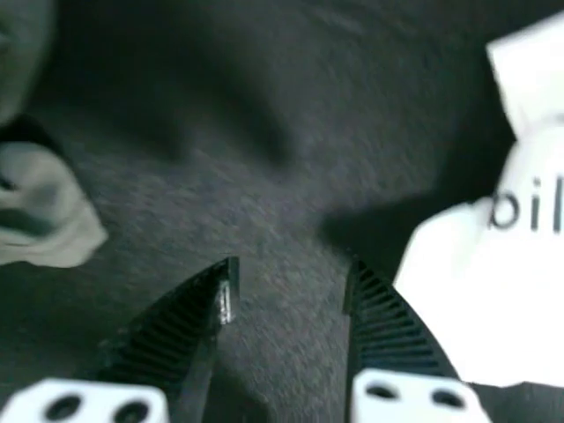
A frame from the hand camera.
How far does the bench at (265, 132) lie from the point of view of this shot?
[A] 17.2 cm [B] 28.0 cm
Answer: A
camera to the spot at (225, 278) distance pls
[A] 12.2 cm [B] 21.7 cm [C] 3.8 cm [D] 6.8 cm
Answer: A
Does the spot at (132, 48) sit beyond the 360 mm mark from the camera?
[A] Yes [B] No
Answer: B
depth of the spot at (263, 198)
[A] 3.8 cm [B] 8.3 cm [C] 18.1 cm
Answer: C
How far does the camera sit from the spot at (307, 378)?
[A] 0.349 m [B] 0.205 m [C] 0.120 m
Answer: B
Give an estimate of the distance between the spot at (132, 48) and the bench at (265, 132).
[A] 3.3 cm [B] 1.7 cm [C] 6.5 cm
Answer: C
